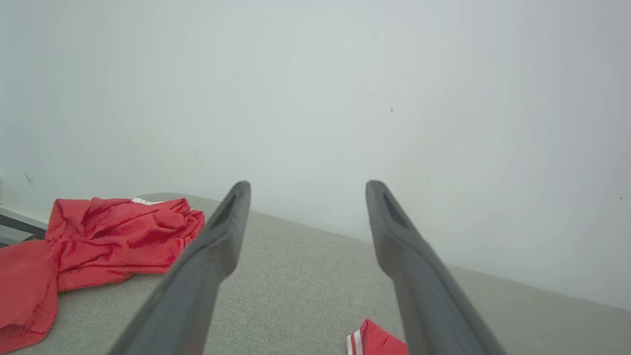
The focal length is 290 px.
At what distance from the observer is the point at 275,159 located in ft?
2.244

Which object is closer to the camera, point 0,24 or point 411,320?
point 411,320

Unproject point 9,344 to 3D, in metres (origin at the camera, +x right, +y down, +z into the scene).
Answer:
(-0.255, 0.139, 0.210)

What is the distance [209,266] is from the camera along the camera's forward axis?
0.250 feet

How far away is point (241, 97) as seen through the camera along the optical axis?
65.2 centimetres

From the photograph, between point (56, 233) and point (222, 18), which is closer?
point (56, 233)

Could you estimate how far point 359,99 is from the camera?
63.8 cm

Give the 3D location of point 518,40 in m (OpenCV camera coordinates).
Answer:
(0.414, -0.279, 0.589)

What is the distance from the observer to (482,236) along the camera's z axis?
697 mm

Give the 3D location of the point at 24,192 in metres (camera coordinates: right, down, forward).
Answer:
(-0.838, 0.044, 0.759)

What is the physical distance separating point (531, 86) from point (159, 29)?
0.814 meters

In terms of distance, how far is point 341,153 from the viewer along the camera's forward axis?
0.670 meters

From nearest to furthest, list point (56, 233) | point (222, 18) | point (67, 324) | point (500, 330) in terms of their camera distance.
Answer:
point (67, 324) → point (56, 233) → point (500, 330) → point (222, 18)

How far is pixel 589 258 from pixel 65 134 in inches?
53.29

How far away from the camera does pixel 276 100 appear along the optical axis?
650mm

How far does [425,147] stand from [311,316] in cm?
47.3

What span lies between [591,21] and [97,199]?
917mm

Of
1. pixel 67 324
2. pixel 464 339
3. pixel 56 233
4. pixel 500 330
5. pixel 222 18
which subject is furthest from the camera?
pixel 222 18

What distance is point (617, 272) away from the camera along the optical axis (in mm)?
696

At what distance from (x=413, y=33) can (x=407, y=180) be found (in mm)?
314

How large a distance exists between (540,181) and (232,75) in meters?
0.733

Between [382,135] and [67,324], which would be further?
[382,135]

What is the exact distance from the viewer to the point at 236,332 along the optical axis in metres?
0.280
